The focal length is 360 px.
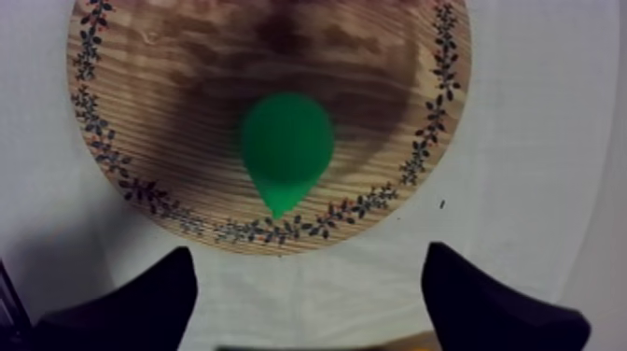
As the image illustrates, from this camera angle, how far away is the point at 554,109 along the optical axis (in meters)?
0.299

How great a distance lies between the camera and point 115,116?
22.4 centimetres

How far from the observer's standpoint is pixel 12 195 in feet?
0.742

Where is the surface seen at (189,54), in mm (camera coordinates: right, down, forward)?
(-91, -83, 226)

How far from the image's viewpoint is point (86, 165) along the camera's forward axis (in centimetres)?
23.6

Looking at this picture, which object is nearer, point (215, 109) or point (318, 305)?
point (215, 109)

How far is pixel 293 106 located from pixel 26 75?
0.694 ft

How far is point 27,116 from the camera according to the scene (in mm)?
210

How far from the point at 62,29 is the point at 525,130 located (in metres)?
0.397

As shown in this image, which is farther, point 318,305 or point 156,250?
point 318,305

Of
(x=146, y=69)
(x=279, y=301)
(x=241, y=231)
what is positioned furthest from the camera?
(x=279, y=301)

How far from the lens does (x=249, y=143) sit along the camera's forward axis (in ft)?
0.705

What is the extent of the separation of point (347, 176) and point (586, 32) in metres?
0.288

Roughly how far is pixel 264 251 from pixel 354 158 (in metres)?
0.100

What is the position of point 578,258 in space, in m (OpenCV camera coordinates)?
(0.336, 0.107, 0.385)

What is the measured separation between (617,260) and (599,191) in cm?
9.2

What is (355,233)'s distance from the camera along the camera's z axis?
288 mm

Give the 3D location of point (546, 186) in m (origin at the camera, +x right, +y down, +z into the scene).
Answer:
(0.233, 0.010, 0.329)

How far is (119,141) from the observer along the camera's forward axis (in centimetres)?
23.0

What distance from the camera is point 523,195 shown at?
326 millimetres

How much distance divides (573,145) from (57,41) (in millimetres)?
479

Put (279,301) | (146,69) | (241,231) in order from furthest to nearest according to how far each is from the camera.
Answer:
(279,301) > (241,231) > (146,69)
